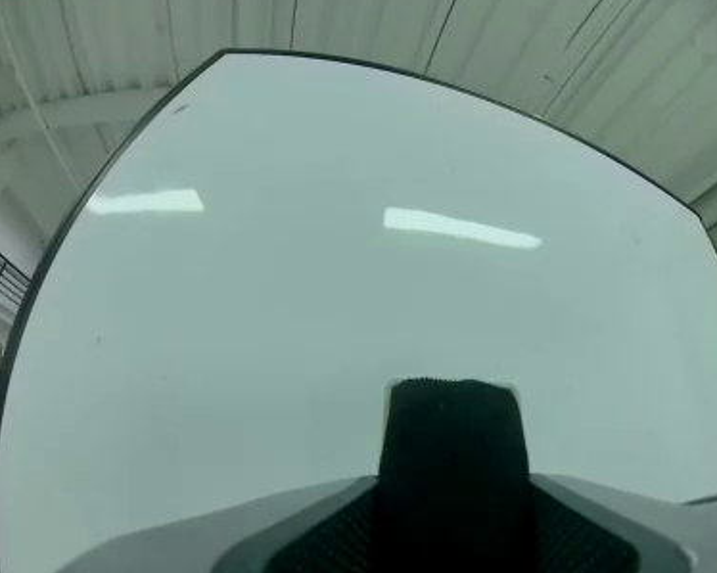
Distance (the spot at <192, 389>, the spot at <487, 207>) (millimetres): 319
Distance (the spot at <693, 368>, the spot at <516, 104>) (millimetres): 1636
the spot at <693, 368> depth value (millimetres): 207
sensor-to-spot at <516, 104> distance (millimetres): 1336
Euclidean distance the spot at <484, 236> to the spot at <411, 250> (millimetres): 83
